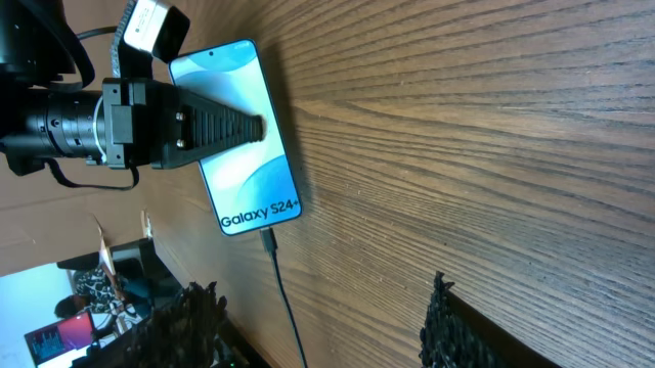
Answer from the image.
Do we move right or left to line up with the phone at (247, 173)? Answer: left
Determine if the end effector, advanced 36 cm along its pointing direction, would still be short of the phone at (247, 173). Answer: No
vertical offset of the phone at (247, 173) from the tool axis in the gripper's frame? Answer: Down: 3.9 cm
